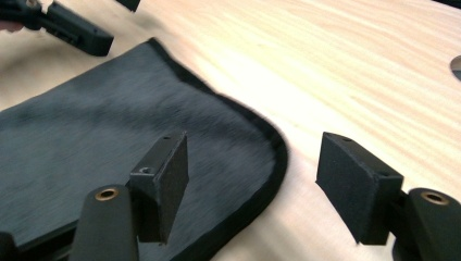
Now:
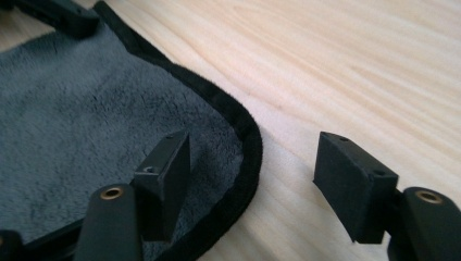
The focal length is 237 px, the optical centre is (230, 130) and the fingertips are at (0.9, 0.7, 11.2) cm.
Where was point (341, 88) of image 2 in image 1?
[343, 112]
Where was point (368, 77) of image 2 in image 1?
[363, 105]
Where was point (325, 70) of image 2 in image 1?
[331, 97]
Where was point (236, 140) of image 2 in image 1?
[270, 150]
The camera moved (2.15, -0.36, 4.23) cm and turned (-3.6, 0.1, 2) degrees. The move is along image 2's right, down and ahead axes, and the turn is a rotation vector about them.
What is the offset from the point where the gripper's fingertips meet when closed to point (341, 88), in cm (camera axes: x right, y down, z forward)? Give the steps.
Same point in image 1: (343, 112)
Lens distortion: small
Without the rotation = (343, 112) rotated by (3.6, -0.1, -2) degrees = (342, 93)
Shift in y = 93 - 88 = 5 px, too small to triangulate
Depth ≈ 13.6 cm
Right of the camera = (x - centre x) × depth / focal length = (341 - 230) × 13.6 / 237 = 6.4 cm
Down from the camera = (y - centre y) × depth / focal length = (88 - 130) × 13.6 / 237 = -2.4 cm
From the fingertips = (right, down, depth) - fingertips = (6.4, -2.4, 13.6) - (0.9, 0.7, 11.2) = (5.5, -3.1, 2.4) cm
If I closed now, would that point be between the fingertips? no
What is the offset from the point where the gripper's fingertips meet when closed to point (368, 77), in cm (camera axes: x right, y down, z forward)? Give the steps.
Same point in image 1: (363, 105)
Lens distortion: small
Without the rotation = (363, 105) rotated by (3.6, -0.1, -2) degrees = (362, 85)
Shift in y = 85 - 77 = 8 px, too small to triangulate
Depth ≈ 13.9 cm
Right of the camera = (x - centre x) × depth / focal length = (368 - 230) × 13.9 / 237 = 8.1 cm
Down from the camera = (y - centre y) × depth / focal length = (77 - 130) × 13.9 / 237 = -3.1 cm
From the fingertips = (right, down, depth) - fingertips = (8.1, -3.1, 13.9) - (0.9, 0.7, 11.2) = (7.2, -3.8, 2.7) cm
If I closed now, would that point be between the fingertips? no
